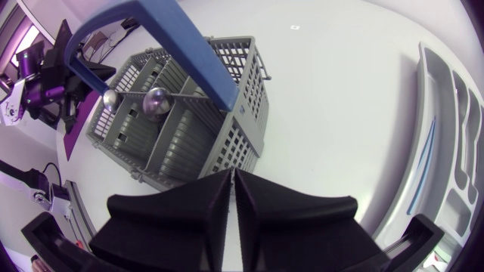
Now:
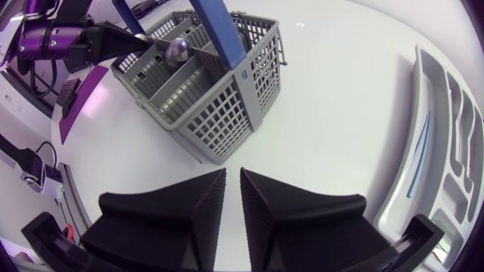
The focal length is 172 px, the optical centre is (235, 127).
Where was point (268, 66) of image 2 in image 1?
[256, 88]
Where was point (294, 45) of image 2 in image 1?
[288, 52]
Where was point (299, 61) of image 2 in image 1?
[294, 71]
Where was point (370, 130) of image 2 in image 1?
[370, 145]
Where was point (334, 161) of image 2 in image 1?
[330, 181]
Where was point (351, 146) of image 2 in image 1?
[348, 164]
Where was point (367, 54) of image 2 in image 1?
[367, 56]
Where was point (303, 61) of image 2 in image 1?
[298, 70]
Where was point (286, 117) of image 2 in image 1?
[279, 136]
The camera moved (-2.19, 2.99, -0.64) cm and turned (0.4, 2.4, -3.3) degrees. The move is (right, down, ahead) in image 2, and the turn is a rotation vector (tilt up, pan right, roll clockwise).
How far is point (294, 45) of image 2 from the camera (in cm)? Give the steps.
Match in image 1: (288, 52)
Lens distortion: too large to triangulate
Estimated depth ≈ 29.1 cm
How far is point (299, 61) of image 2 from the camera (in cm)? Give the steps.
Match in image 1: (294, 71)
Lens distortion: too large to triangulate
Estimated depth ≈ 26.9 cm
